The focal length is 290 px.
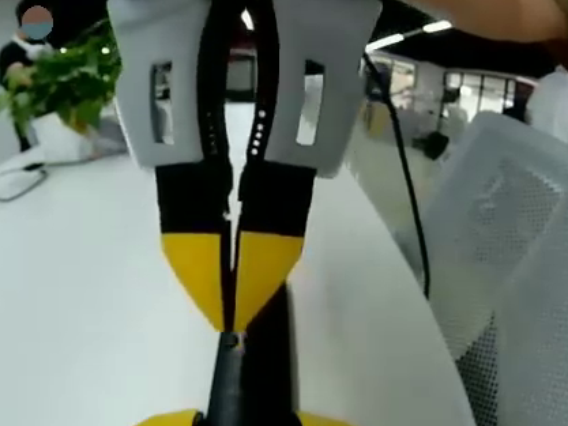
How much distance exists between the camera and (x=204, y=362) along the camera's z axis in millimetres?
134

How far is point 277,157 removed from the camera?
0.273 feet

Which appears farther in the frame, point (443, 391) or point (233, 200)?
point (233, 200)

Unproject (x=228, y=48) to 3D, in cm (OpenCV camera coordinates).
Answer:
(-1.7, -5.8, 8.7)

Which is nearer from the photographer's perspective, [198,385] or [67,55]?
[198,385]

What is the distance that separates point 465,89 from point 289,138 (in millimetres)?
4516

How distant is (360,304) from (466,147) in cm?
19.8

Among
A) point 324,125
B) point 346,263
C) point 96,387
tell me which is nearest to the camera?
point 324,125

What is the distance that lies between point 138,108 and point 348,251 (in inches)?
8.01

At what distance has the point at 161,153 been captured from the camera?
7.9 centimetres

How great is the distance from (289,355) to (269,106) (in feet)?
0.38

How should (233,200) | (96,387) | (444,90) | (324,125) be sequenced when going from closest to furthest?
(324,125), (96,387), (233,200), (444,90)

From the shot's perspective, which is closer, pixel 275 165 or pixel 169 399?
pixel 275 165

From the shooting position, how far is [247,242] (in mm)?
89

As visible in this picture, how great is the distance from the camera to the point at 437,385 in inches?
4.93

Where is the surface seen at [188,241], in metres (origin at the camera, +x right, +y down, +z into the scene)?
(-0.030, 0.009, 0.087)

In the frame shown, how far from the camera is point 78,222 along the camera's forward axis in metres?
0.27

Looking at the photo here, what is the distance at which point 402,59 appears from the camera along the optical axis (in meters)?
3.46

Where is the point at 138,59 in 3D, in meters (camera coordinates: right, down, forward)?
(-0.041, -0.050, 0.071)

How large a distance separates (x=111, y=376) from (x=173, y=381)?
38 mm

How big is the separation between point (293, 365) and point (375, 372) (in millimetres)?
46

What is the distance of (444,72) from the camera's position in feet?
10.98

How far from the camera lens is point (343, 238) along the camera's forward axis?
0.851 ft
